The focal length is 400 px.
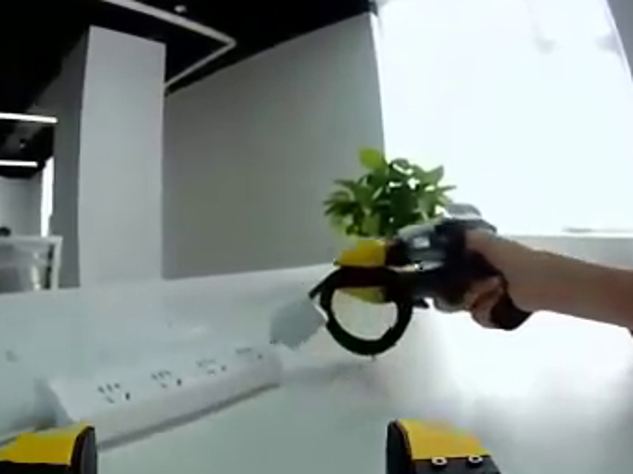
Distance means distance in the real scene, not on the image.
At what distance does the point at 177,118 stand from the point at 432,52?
8.518 ft

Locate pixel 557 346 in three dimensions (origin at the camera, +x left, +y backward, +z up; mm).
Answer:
(-316, -422, -132)

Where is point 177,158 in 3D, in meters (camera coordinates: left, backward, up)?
(1.366, -3.714, 0.795)

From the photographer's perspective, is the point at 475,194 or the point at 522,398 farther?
the point at 475,194

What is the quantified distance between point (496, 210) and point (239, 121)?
85.96 inches

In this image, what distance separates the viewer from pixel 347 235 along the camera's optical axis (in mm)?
1154

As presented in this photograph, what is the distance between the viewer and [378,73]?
2.530 metres

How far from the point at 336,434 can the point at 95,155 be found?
2854 mm

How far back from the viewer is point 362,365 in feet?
1.304

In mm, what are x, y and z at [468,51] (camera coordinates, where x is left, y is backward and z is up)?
(-1034, -2217, 1176)

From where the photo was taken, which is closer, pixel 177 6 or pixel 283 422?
pixel 283 422

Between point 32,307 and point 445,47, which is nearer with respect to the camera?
point 32,307

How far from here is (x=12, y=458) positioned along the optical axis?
0.067 m

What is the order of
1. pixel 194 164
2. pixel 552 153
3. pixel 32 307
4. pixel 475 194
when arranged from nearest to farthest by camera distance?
pixel 32 307 < pixel 552 153 < pixel 475 194 < pixel 194 164

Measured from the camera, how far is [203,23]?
9.223 ft

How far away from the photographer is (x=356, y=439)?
24.1 cm

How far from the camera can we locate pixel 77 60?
2.485 m

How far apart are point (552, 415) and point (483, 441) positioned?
0.077 metres

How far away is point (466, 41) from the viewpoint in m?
2.212

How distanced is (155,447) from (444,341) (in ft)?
1.258

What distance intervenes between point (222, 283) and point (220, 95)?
2.780 m

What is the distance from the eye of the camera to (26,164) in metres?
4.353

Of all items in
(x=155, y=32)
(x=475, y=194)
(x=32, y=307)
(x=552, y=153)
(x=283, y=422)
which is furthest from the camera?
(x=155, y=32)
